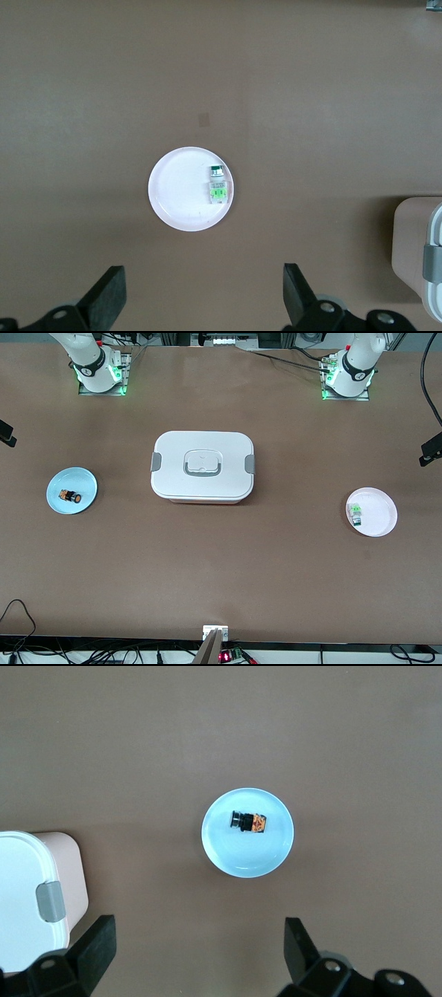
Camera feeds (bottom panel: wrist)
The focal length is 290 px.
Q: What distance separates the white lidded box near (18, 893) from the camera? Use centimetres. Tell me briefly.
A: It's roughly 45.7cm from the lens.
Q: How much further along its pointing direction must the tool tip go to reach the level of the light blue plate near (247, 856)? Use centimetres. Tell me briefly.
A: 43.5cm ahead.
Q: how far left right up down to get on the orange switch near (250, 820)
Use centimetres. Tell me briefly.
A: That's 7.0cm right and 1.0cm up.
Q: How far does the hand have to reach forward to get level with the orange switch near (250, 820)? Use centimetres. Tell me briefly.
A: Approx. 40.9cm.
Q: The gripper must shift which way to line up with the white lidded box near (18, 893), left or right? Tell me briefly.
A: Left!
